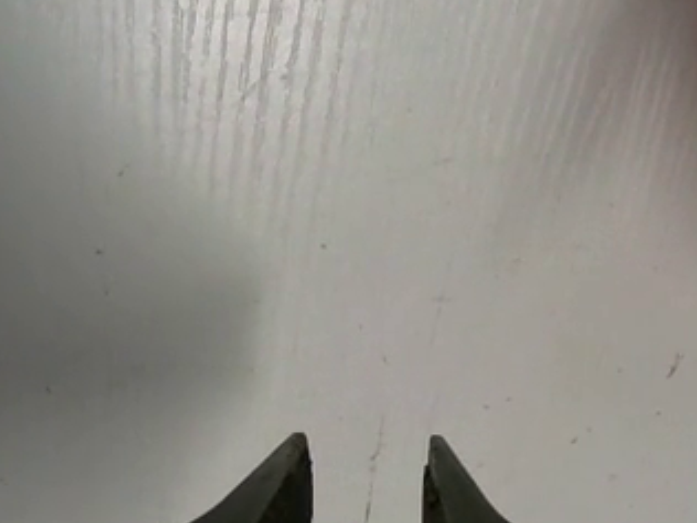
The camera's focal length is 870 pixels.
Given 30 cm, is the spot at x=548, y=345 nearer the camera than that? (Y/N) Y
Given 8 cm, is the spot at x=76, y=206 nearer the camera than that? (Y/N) N
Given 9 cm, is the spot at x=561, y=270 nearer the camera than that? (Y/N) N
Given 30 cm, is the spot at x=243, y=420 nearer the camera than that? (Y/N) Y
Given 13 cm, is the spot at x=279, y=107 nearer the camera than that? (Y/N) N
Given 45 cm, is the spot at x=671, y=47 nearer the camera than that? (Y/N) Y
